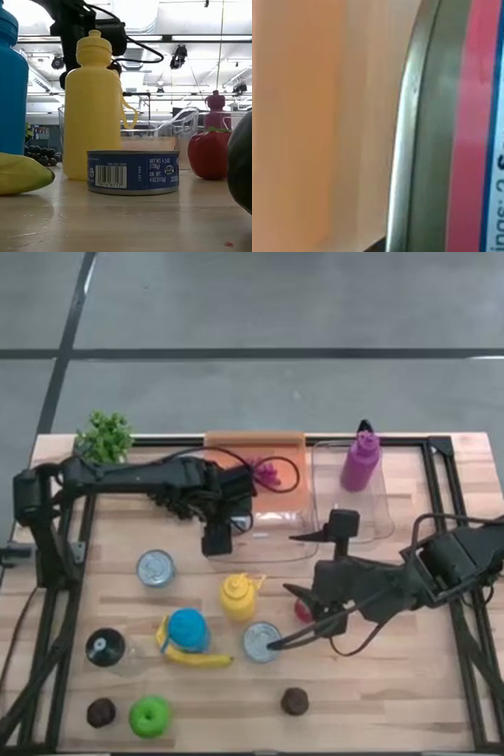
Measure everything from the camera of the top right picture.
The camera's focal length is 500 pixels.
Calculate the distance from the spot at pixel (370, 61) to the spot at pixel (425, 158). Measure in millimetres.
about 134 millimetres

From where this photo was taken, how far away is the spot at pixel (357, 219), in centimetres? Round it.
about 20 centimetres

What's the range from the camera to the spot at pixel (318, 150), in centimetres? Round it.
about 21 centimetres

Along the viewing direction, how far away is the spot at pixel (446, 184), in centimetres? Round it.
about 6 centimetres

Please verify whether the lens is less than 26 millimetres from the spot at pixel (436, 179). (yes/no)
no

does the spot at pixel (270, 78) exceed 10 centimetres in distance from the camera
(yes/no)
yes

